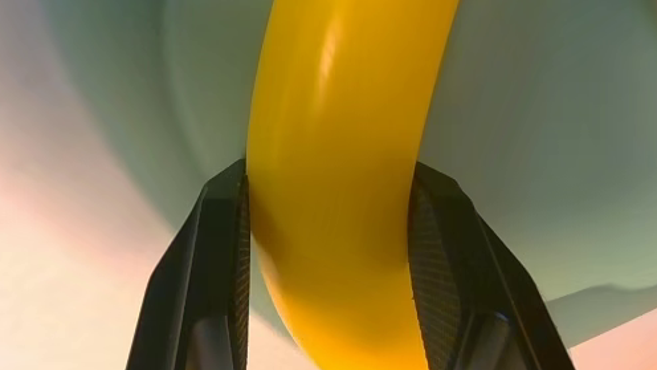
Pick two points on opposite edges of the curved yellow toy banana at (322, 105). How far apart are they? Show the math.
Real size ≈ 3.8 cm
Edge pixels: (253, 99), (426, 116)
Apparent size = √((426 - 253)² + (116 - 99)²) = 174 px
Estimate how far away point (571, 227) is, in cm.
15.5
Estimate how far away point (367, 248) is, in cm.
11.9
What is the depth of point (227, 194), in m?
0.109
